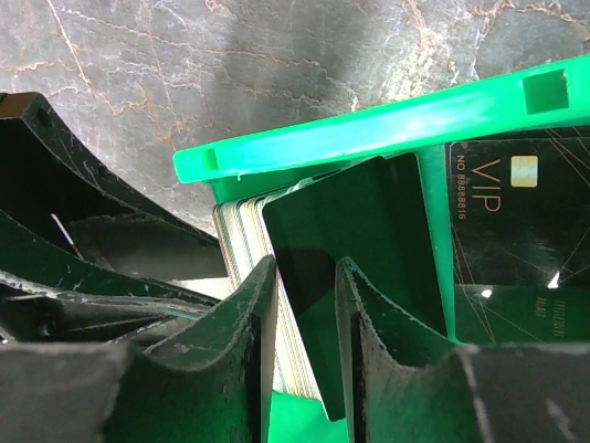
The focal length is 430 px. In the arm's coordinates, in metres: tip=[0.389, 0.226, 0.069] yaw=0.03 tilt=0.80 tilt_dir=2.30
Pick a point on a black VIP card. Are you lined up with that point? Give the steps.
Black VIP card: at (533, 200)
Going straight down, the gripper lands at: (305, 264)
Offset right in the image ≈ 0.063 m
Offset up in the image ≈ 0.022 m
Image right, in the arm's axes = (cos(yaw), sin(yaw)) = (cos(0.03), sin(0.03)) = (1.000, 0.030)
Image up, in the arm's axes = (-sin(yaw), cos(yaw)) = (-0.030, 1.000)
Move = offset right × image right + offset up × image up = 0.063 × (1.000, 0.030) + 0.022 × (-0.030, 1.000) = (0.062, 0.024) m
Goal = tip + move = (0.389, 0.226) + (0.062, 0.024) = (0.451, 0.250) m
Length of the move = √(0.062² + 0.024²) = 0.066 m
Lined up (within 0.02 m)? 0.066 ≥ 0.02, so no
